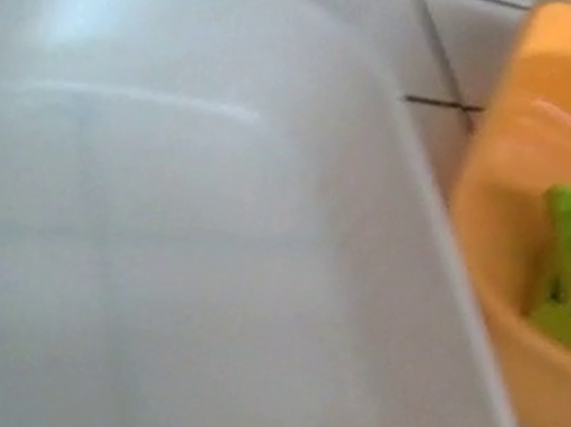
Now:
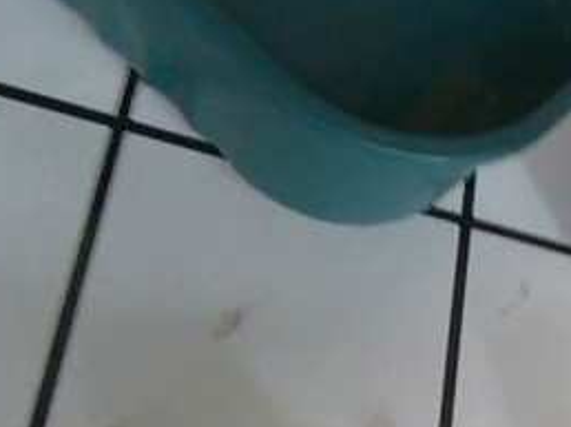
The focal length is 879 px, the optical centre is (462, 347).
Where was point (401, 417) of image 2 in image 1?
out of view
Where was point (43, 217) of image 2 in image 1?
out of view
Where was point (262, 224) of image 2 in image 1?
out of view
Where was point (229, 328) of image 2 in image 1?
out of view
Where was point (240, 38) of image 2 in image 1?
out of view
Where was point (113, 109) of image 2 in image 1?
out of view
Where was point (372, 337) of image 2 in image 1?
out of view
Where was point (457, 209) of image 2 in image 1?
out of view
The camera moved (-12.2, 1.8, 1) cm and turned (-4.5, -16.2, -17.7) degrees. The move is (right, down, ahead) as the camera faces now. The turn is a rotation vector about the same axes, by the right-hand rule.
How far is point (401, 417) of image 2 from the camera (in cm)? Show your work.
In image 1: out of view, so can't triangulate
Estimated depth ≈ 23.6 cm
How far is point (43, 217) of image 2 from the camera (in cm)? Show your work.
In image 1: out of view, so can't triangulate
Estimated depth ≈ 21.5 cm
